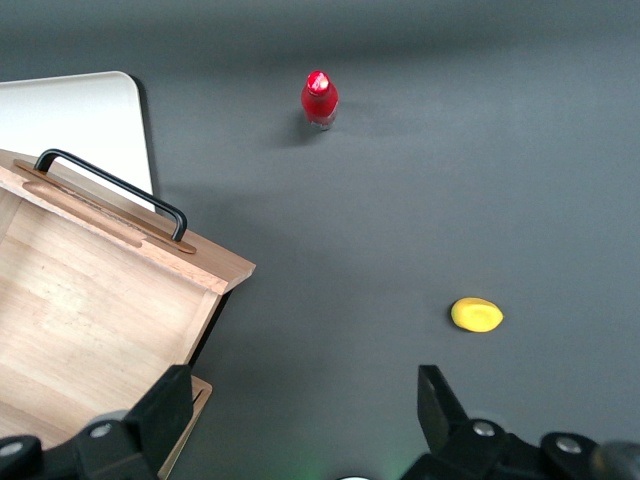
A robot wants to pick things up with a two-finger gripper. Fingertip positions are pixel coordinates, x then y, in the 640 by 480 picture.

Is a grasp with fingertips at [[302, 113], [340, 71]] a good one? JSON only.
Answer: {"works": true}

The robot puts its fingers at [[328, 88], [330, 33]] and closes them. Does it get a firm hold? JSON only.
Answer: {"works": false, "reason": "finger_hits_object"}

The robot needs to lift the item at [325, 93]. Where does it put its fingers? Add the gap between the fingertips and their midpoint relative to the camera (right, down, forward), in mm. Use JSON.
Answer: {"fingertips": [[297, 96], [341, 94]], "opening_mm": 57, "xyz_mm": [-6, -186, 492]}

